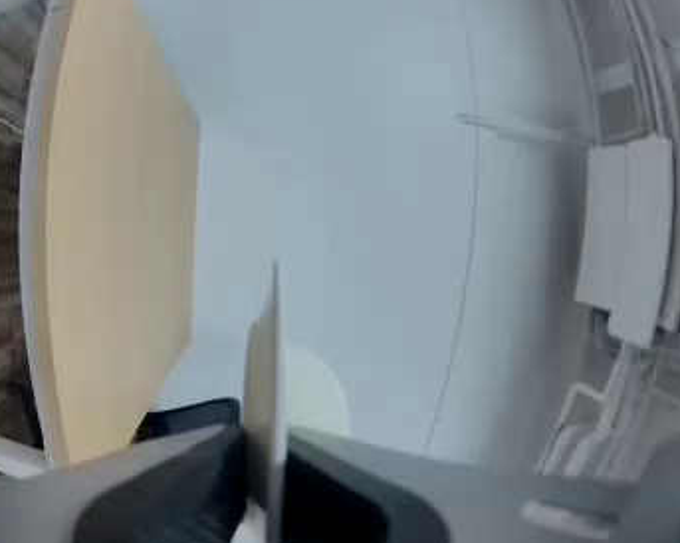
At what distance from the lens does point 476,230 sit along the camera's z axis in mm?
1720

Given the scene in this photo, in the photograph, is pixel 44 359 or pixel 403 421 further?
pixel 403 421

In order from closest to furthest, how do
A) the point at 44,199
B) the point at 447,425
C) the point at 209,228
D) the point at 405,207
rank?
the point at 44,199 < the point at 209,228 < the point at 405,207 < the point at 447,425

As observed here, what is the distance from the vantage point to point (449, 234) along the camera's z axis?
65.27 inches

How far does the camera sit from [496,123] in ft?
5.532

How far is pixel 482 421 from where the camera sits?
200.7 cm

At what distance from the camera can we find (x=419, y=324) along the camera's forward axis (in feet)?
5.506

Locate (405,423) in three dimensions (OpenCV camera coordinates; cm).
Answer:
(43.5, 90.3, 177.1)

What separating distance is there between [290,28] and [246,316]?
4.677ft

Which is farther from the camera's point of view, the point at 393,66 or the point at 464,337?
the point at 464,337

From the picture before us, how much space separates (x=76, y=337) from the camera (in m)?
0.338

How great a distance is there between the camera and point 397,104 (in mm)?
1465

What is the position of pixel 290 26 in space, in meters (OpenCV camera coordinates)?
(-0.155, -1.194, 1.236)

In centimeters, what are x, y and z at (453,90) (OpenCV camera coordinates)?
(66.6, -97.0, 156.7)

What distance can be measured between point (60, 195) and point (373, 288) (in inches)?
54.73

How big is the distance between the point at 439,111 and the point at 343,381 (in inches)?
59.16

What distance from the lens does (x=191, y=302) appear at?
4.033 feet

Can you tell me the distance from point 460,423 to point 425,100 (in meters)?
1.939

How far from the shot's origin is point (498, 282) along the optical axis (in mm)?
1831

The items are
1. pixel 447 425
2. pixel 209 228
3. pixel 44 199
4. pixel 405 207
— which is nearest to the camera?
pixel 44 199

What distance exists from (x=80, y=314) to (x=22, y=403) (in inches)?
63.36

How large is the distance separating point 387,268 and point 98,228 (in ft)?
4.365
